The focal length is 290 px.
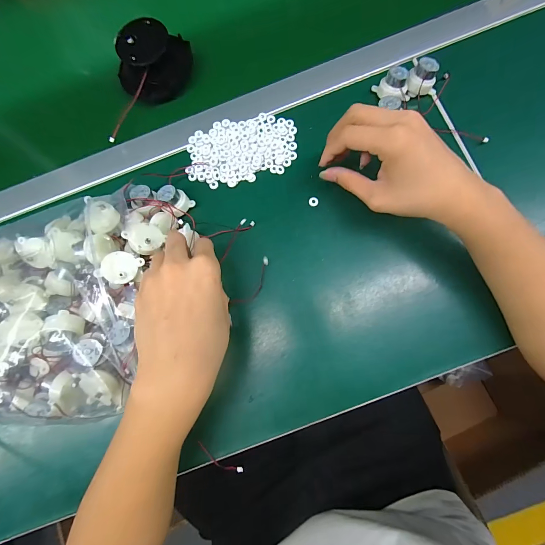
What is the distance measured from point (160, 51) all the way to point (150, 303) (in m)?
0.310

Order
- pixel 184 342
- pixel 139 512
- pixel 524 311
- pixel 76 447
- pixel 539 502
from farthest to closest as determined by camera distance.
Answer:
pixel 539 502 → pixel 76 447 → pixel 524 311 → pixel 139 512 → pixel 184 342

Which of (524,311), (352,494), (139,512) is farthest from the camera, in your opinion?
(352,494)

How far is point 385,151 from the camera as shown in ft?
0.777

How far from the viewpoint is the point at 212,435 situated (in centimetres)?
29.7

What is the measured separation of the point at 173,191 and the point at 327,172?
168 mm

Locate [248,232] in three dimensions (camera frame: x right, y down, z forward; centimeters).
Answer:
(-2.7, -4.5, 33.0)

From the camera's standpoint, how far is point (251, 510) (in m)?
0.414

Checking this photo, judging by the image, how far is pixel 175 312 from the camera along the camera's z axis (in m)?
0.209

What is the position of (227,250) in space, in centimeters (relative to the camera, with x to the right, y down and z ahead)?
(-5.1, -2.5, 32.7)

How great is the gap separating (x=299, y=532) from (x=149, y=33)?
636mm

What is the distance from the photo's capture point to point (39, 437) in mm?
320

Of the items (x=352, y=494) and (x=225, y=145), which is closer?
(x=225, y=145)

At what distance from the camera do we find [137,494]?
8.78 inches

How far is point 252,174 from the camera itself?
0.340 m

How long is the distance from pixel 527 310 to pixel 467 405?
3.204 feet

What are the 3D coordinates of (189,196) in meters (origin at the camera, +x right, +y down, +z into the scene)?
(-0.098, -0.090, 0.340)

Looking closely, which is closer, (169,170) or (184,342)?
(184,342)

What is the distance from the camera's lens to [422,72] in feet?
1.046

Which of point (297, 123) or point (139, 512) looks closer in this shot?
point (139, 512)

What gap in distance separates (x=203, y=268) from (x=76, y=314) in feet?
0.472

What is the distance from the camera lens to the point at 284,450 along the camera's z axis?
0.430m

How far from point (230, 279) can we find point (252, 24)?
84.2 centimetres
